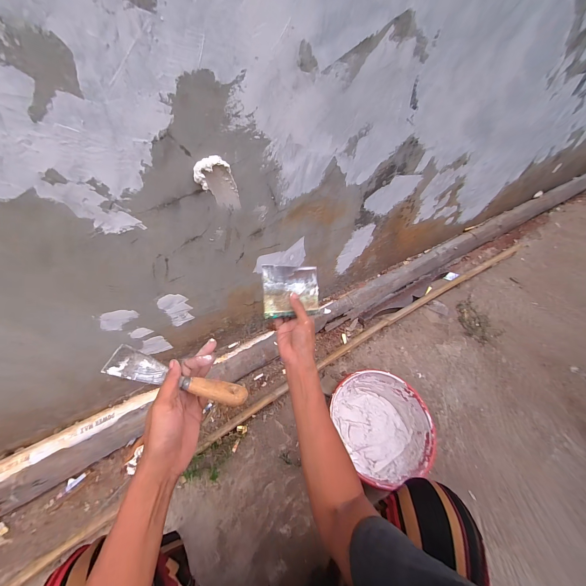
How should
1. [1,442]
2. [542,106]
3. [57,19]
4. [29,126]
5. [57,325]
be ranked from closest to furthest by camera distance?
1. [57,19]
2. [29,126]
3. [57,325]
4. [1,442]
5. [542,106]

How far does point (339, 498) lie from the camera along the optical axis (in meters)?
0.370

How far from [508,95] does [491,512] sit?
1015 mm

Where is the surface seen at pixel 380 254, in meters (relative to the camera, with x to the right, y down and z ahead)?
(0.289, -0.129, 0.885)

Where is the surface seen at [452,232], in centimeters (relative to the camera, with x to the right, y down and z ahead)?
(67.8, -25.6, 113.6)

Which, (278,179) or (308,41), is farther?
(278,179)

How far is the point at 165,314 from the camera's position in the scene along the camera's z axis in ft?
1.780

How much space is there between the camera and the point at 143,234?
1.300 feet

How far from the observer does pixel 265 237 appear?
1.761 feet

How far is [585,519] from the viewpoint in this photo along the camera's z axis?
0.656m

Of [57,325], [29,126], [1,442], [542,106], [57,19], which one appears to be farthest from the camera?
[542,106]

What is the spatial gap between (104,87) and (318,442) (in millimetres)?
500

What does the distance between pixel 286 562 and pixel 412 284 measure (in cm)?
86.6

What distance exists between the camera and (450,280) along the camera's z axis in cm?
105.4

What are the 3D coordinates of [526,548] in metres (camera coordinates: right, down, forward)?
(0.532, 0.583, 0.611)

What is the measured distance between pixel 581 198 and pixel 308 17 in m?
2.165

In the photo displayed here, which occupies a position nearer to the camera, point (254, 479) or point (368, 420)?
point (254, 479)

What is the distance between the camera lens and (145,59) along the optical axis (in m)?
0.270

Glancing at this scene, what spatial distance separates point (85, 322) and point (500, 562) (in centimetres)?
100.0

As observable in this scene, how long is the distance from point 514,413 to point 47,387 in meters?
1.180

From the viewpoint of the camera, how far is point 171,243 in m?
0.434

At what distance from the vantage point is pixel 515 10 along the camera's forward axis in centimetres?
47.3

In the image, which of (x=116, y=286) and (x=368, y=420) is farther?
(x=368, y=420)
